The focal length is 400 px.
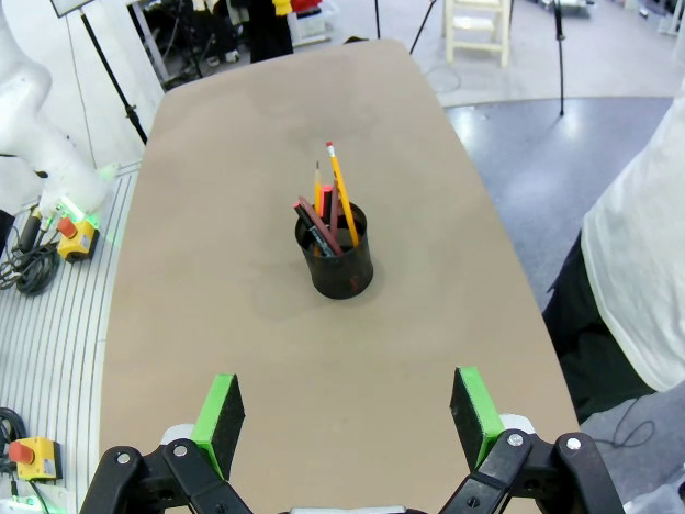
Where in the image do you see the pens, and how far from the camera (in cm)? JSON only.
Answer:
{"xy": [327, 208], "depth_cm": 45.9}

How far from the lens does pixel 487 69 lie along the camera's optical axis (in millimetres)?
2338

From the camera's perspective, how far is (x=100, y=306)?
0.710m

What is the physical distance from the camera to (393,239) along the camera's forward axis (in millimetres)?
544

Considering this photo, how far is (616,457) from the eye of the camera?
1024 mm

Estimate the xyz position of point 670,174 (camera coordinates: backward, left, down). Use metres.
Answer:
(-0.346, -0.384, -0.100)

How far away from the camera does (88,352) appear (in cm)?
65.6

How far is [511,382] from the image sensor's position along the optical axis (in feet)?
1.354

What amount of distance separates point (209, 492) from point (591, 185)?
6.966ft

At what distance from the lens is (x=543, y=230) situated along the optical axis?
1.616 meters

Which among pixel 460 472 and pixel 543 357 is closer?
pixel 460 472

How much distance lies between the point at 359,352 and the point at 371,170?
0.298 meters

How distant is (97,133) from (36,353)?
135.4cm

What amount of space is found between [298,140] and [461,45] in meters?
2.238

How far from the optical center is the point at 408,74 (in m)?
0.772

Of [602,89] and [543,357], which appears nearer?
[543,357]

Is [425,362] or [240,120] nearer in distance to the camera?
[425,362]

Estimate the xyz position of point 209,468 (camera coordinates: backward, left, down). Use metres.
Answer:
(-0.096, 0.037, 0.059)
